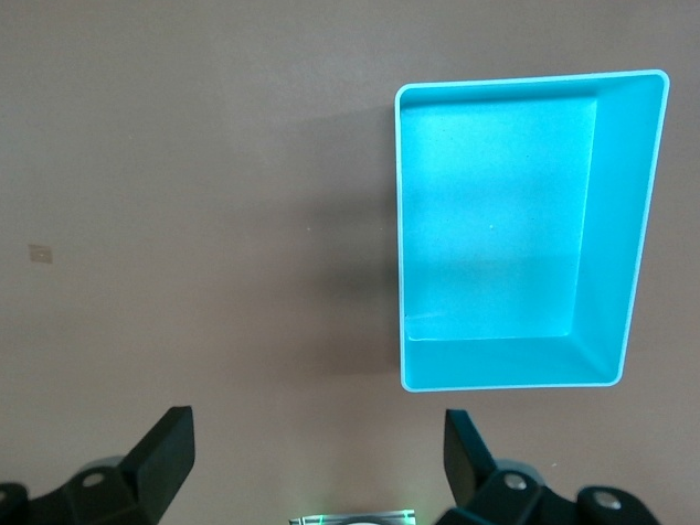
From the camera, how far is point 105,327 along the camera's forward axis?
57.8cm

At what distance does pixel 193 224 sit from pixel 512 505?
1.653ft

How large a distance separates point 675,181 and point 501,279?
22.7 cm

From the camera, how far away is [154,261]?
54.8cm

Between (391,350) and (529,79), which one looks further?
(391,350)

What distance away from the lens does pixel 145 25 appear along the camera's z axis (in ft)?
1.535

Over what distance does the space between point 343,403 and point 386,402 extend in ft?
0.198

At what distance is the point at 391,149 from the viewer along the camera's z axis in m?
0.496

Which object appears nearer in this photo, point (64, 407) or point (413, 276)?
point (413, 276)

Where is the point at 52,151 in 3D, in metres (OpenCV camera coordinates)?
(-0.358, -0.134, 0.512)

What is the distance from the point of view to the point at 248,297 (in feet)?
1.828

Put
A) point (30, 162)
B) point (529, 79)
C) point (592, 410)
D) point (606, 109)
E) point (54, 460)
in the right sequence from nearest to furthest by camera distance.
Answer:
point (529, 79) → point (606, 109) → point (30, 162) → point (592, 410) → point (54, 460)

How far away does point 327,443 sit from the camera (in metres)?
0.621

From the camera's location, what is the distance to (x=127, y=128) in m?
0.501

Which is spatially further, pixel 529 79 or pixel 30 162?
pixel 30 162

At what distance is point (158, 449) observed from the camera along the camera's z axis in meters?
0.122

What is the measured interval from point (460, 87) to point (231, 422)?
1.742 feet

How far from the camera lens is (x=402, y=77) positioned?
1.553 ft

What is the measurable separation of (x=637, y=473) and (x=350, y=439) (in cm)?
42.6

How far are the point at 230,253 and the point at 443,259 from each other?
0.879 ft

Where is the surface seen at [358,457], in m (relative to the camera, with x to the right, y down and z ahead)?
(0.012, 0.288, 0.627)

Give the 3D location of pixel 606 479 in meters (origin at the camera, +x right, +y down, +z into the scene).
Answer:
(0.381, 0.322, 0.624)

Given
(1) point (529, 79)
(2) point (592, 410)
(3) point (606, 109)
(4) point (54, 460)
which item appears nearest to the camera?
(1) point (529, 79)
